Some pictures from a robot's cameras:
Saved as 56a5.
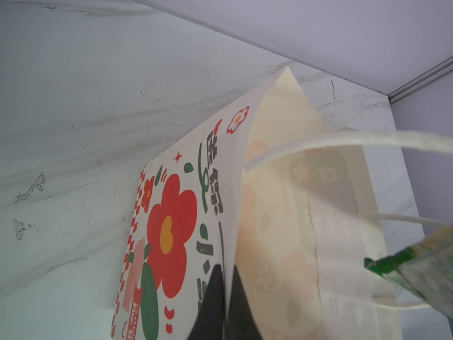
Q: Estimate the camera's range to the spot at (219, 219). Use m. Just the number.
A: 0.100
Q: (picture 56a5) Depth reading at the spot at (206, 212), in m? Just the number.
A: 0.117
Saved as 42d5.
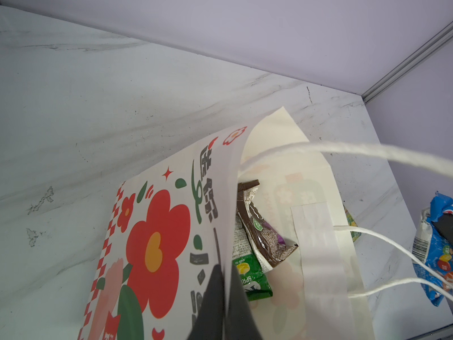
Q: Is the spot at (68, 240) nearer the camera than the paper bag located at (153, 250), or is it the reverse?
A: paper bag located at (153, 250)
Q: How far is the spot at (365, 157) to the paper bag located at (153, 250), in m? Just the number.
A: 0.712
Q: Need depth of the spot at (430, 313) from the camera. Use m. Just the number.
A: 0.485
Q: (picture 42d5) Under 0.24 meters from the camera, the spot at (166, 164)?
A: Yep.
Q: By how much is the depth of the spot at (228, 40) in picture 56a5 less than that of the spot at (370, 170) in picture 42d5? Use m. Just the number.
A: 0.119
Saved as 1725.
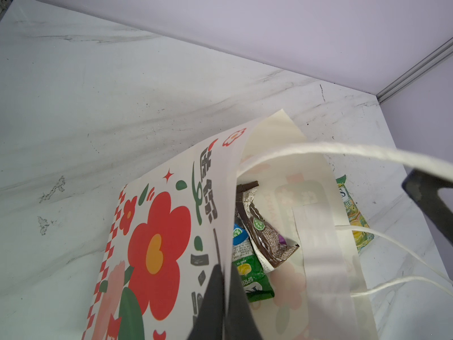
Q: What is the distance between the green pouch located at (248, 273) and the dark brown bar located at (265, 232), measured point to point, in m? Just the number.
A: 0.050
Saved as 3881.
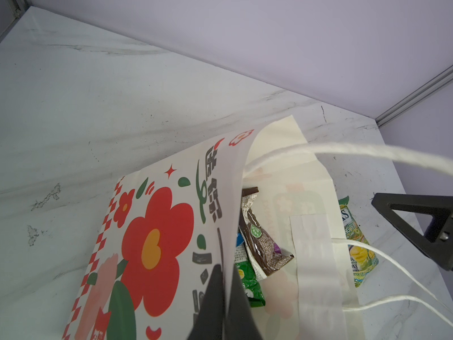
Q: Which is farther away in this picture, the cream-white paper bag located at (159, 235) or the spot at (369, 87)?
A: spot at (369, 87)
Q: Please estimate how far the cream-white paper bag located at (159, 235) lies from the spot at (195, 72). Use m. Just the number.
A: 0.482
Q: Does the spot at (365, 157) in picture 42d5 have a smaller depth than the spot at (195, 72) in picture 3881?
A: Nope.
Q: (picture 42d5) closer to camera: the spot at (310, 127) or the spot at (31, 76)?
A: spot at (31, 76)
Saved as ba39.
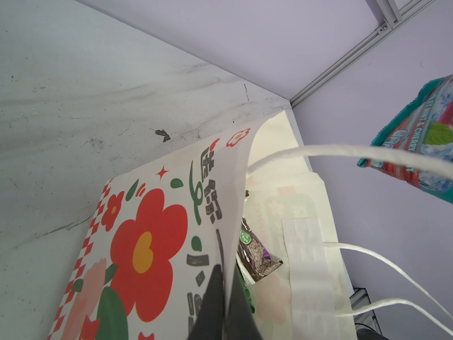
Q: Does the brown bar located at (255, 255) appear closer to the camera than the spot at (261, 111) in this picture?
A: Yep.
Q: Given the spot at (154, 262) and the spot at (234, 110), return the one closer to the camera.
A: spot at (154, 262)
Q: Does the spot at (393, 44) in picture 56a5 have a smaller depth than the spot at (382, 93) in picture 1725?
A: Yep.
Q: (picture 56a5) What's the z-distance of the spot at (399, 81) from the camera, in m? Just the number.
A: 0.663
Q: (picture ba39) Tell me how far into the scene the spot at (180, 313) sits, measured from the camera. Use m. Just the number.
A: 0.104
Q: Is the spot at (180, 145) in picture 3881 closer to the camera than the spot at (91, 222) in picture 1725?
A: Nope.
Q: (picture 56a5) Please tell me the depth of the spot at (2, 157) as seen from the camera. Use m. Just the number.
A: 0.278
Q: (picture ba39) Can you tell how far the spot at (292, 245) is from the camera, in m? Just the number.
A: 0.238
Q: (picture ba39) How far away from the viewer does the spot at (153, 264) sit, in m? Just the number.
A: 0.135
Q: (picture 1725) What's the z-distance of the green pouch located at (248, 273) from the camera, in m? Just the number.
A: 0.234
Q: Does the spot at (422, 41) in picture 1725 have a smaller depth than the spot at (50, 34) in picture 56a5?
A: Nope.
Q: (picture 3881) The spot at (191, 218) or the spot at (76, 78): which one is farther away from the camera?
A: spot at (76, 78)
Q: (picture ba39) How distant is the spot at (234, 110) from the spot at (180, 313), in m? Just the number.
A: 0.542
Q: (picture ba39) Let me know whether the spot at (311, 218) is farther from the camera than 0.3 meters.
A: Nope.
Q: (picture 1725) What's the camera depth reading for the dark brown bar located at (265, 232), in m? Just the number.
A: 0.242
